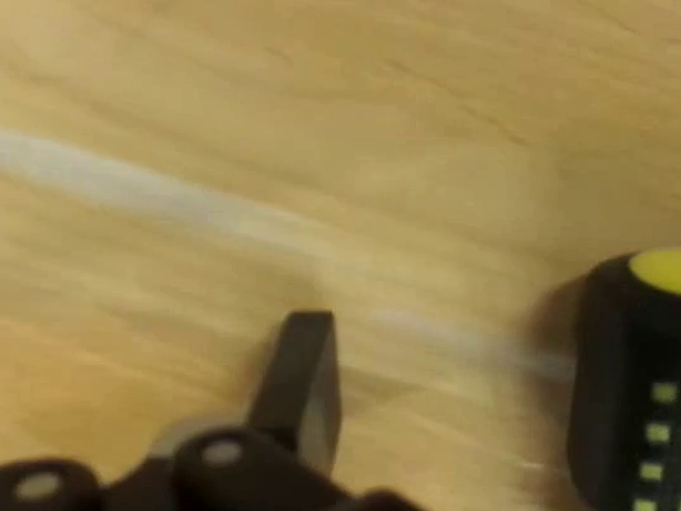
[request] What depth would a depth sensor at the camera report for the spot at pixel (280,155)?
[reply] 16.7 cm from the camera.
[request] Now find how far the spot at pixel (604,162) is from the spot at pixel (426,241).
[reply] ~3.6 cm
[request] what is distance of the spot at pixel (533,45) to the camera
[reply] Around 16.4 cm.
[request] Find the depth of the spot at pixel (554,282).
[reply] About 17.2 cm.
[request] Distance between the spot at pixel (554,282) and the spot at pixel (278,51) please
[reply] It comes to 6.5 cm.
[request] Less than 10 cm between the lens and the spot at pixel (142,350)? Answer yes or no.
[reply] No
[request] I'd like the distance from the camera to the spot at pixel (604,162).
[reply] That's 16.8 cm.
